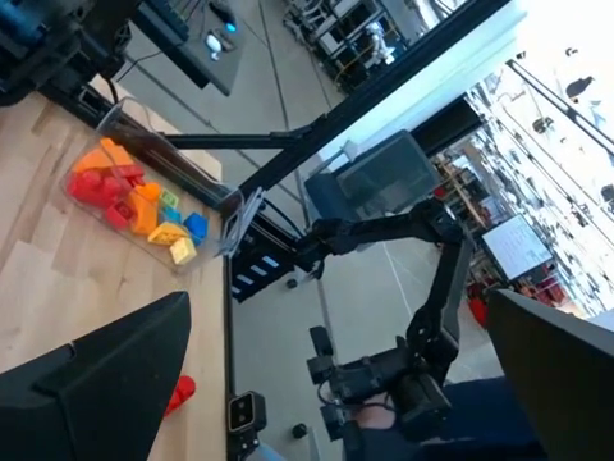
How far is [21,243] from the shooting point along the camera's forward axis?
47.2 cm

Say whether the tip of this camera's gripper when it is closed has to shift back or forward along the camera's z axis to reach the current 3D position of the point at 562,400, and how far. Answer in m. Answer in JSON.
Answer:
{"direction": "back", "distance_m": 0.029}

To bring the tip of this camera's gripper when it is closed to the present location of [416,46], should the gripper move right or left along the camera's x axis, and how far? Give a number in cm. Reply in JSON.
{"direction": "right", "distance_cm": 17.0}

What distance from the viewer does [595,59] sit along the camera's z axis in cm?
406.3

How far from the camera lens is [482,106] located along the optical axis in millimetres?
4759

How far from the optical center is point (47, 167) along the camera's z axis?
56.5 centimetres

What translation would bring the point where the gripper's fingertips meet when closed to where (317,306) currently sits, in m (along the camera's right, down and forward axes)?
(0.064, 0.493, 2.687)

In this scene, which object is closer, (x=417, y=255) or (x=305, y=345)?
(x=305, y=345)

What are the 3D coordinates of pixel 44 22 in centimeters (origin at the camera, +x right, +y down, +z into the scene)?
(-15.7, -12.4, 24.6)

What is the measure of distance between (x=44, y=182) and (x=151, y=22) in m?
0.633

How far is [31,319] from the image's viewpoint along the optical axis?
434 millimetres

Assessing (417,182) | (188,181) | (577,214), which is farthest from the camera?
(577,214)

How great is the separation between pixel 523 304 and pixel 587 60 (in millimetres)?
5235

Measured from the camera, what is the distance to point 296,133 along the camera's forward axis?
2.516 feet

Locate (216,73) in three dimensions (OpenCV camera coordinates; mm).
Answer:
(-243, -422, 1117)

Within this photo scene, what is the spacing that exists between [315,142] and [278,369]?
5.236 ft

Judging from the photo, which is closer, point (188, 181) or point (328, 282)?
point (188, 181)

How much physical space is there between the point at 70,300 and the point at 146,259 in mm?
147

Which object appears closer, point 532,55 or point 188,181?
point 188,181

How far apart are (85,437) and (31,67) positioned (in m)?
0.263

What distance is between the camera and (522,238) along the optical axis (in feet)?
13.334

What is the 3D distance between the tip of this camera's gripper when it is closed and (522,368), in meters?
0.044

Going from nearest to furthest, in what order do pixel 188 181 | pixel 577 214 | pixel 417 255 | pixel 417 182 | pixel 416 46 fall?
pixel 416 46 < pixel 188 181 < pixel 417 182 < pixel 577 214 < pixel 417 255

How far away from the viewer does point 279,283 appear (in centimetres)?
258.5

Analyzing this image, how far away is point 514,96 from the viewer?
4.569m

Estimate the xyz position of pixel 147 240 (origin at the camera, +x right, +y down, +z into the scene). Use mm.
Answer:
(-245, 15, 637)

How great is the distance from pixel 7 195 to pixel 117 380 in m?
0.536
